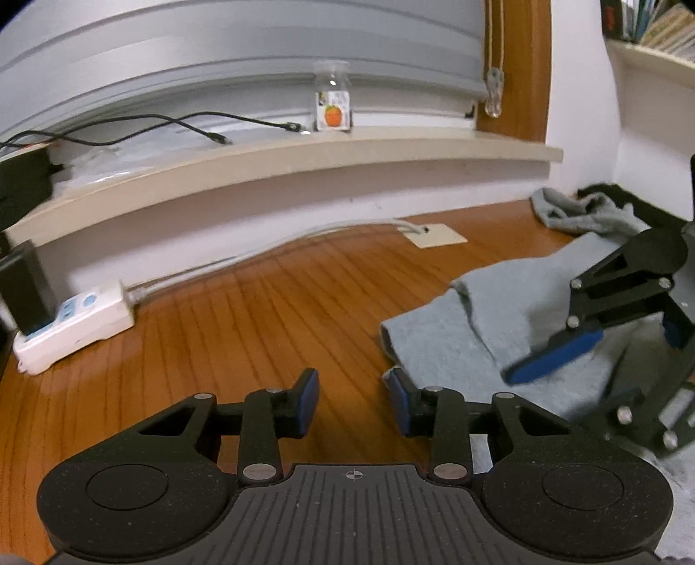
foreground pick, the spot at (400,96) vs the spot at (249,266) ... the spot at (249,266)
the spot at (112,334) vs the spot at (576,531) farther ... the spot at (112,334)
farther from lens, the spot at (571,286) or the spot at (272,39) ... the spot at (272,39)
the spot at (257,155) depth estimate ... 25.0 centimetres
